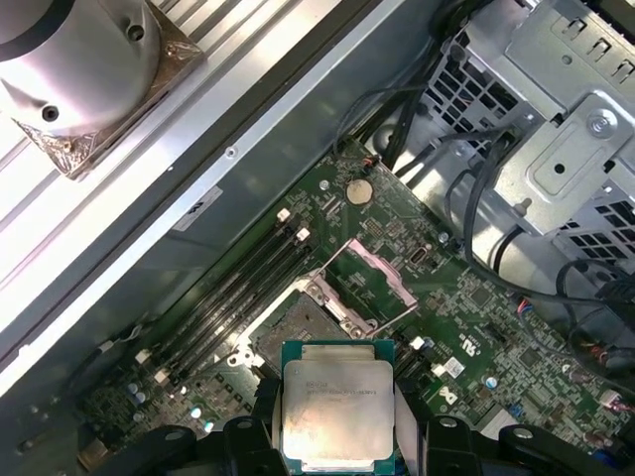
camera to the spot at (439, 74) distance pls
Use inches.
Looks like 10.9 inches.
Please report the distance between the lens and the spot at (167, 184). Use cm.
The camera is 15.9 centimeters from the spot at (167, 184).
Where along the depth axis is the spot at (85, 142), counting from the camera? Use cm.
I'd say 32.6 centimeters.
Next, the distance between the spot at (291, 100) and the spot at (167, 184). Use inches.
Somewhere around 2.4 inches.
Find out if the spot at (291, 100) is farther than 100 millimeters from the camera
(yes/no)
Yes.
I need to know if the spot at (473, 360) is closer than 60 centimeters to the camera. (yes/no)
Yes.
